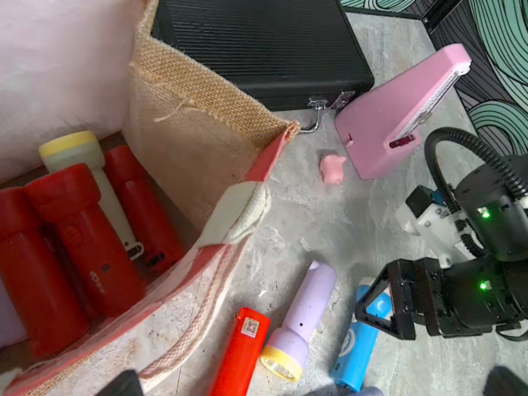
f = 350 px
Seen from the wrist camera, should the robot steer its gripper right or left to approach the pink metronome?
right
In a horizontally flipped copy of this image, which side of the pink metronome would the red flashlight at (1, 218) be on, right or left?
right
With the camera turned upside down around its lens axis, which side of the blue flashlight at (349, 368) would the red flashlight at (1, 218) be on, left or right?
right
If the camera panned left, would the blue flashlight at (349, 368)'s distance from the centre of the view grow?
yes
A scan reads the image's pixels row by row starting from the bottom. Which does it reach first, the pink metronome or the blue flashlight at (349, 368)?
the blue flashlight
